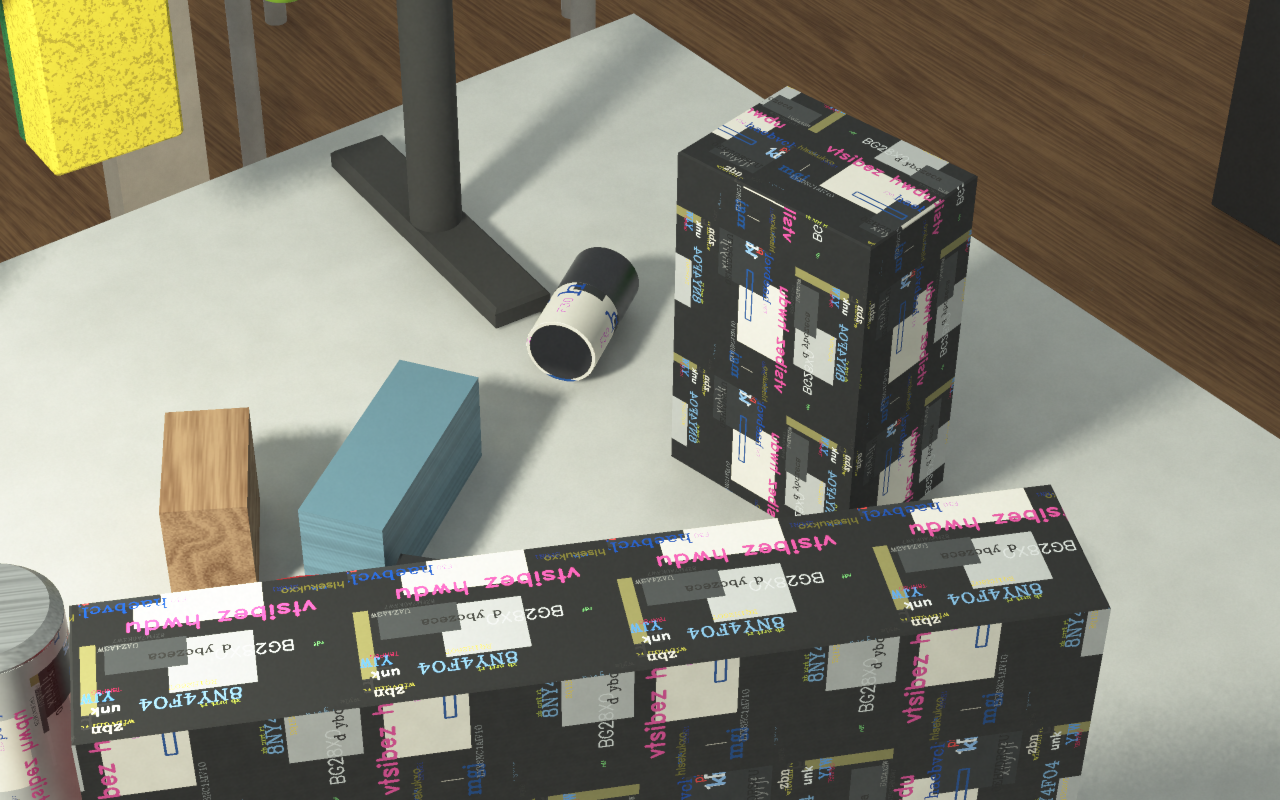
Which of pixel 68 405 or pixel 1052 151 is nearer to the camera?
pixel 68 405

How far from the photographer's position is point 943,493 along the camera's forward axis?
1.05 meters

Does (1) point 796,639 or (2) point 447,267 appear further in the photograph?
(2) point 447,267

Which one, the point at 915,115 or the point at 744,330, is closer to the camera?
the point at 744,330

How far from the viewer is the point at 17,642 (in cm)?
78.8

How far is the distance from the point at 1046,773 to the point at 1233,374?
1909mm

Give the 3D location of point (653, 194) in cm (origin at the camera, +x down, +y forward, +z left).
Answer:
(-10.3, 122.4, -0.7)

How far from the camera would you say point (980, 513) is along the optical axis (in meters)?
0.75

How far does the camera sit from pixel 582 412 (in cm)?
109.1

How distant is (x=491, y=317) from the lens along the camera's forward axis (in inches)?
44.65

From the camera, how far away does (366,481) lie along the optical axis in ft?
3.24

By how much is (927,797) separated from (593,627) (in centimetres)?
12.6

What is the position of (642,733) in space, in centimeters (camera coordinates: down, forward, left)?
(9.7, 71.3, -0.1)

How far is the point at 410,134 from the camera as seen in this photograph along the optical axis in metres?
1.15

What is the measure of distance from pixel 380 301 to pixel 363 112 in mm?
1861

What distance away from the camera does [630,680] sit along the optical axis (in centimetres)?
69.8

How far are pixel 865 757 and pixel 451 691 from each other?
0.438ft

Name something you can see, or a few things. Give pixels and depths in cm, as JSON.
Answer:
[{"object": "block", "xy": [394, 472], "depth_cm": 99.1}, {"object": "battery", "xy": [583, 314], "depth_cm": 109.5}]
